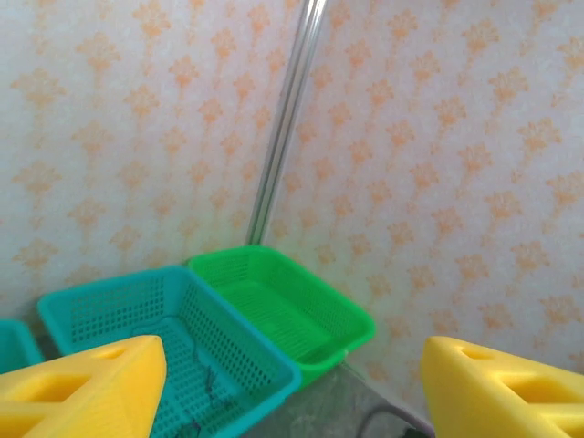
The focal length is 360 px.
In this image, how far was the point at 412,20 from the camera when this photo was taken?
649 mm

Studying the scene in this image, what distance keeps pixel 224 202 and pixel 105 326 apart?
34.8cm

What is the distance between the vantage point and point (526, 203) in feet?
1.905

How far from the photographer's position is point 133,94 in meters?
0.556

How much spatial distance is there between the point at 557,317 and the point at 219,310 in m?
0.563

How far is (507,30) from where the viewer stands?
564mm

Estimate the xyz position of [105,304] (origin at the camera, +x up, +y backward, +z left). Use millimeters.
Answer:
(-146, -618, 316)

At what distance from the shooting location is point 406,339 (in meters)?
0.737

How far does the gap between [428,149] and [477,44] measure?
0.185 metres

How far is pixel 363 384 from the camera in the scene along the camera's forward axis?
702mm

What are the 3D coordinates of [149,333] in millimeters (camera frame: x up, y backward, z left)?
(-213, -670, 259)

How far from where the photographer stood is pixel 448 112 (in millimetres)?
634

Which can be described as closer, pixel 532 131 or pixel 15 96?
pixel 15 96

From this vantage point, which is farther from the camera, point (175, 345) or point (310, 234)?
point (310, 234)

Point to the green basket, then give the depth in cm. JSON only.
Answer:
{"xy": [351, 324], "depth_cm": 76.4}

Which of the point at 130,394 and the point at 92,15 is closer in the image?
the point at 130,394

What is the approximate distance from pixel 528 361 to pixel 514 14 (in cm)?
66.9

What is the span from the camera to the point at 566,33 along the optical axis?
523 millimetres
